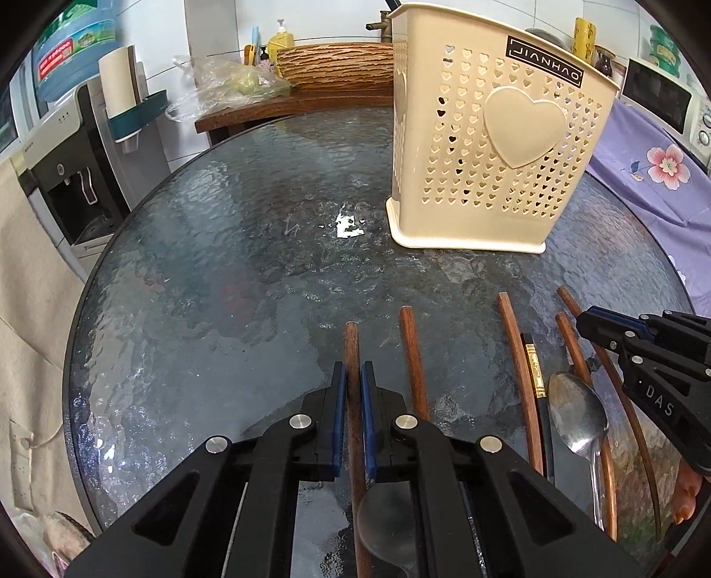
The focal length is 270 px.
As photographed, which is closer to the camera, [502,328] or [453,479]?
[453,479]

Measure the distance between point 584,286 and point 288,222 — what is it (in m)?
0.25

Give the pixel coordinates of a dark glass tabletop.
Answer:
[213, 249]

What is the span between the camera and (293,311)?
15.4 cm

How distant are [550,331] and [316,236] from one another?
0.578 feet

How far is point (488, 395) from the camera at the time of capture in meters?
0.12

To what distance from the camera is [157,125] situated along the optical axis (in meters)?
0.52

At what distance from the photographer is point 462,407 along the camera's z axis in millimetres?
120

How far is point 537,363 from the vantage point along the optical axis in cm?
12.3

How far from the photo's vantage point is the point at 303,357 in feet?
0.45

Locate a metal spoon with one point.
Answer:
[578,413]

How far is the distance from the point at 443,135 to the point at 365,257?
3.66 inches

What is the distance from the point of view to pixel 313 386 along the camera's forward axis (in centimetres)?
12.8

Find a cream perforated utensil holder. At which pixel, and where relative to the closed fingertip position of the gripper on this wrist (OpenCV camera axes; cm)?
(493, 146), offset (7.6, -11.9, -1.1)

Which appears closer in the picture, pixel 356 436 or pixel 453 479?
pixel 453 479

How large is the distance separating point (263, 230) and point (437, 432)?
0.18 metres

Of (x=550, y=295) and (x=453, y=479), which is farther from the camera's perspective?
(x=550, y=295)

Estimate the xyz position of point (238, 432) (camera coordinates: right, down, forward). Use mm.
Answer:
(-56, 65, 112)

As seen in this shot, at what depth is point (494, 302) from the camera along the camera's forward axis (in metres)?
0.16

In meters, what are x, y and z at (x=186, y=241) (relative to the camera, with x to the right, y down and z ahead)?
(-0.145, -0.049, 0.198)
